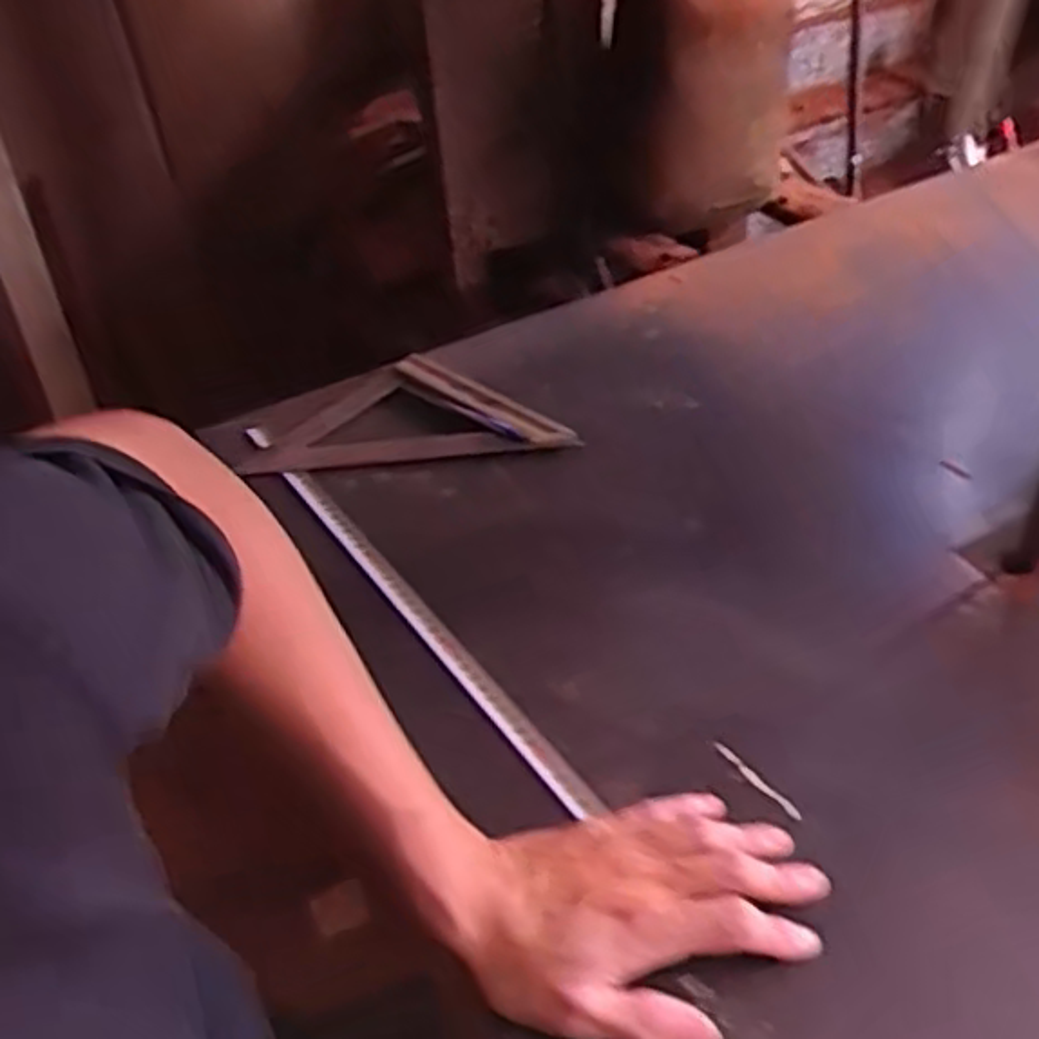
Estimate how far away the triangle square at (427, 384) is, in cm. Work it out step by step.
Edges: (234, 469), (580, 438)
Actual size ≈ 26.8 cm
Size in pixels = sqrt((580 - 234)^2 + (469 - 438)^2) = 347 px
Focal length ≈ 1080 px
Distance from the camera = focal length * actual size / size in pixels = 1080 * 26.8 / 347 = 83.4 cm
